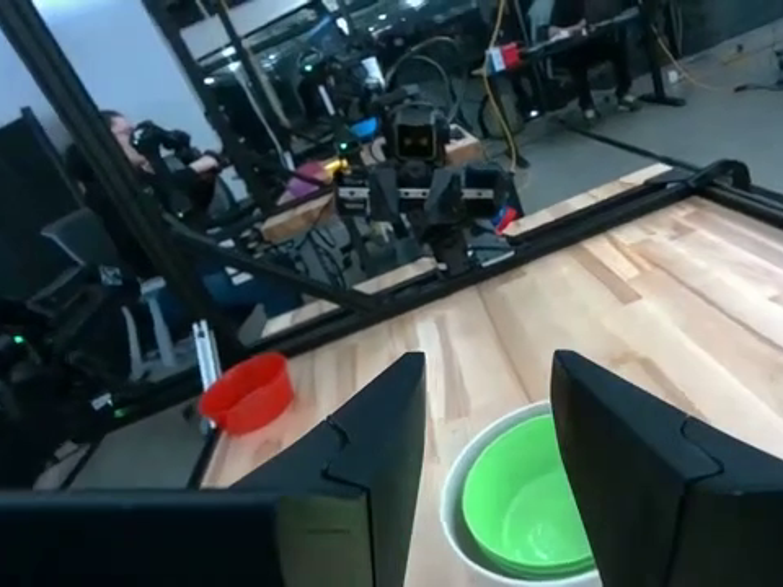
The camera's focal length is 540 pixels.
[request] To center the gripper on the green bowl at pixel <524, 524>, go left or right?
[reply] Right
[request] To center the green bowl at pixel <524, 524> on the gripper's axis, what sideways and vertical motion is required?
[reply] Right by 1.7 in / down by 8.9 in
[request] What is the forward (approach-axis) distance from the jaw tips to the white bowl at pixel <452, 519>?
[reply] 6.6 in
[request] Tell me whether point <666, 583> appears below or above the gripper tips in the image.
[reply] Below
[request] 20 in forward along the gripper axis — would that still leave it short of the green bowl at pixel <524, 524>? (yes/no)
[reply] No
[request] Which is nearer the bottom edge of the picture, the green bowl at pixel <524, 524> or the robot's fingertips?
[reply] The green bowl at pixel <524, 524>
